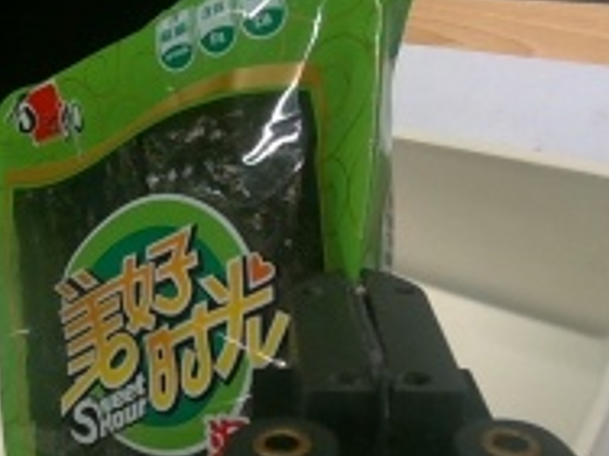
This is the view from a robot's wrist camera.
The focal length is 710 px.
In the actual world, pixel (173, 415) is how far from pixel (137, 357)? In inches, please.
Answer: 0.5
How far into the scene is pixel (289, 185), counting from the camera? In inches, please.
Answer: 4.6
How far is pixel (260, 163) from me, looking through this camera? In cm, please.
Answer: 11.9
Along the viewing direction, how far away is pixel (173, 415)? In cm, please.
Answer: 12.2
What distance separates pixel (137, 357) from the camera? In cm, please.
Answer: 12.9
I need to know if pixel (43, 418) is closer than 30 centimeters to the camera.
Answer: Yes
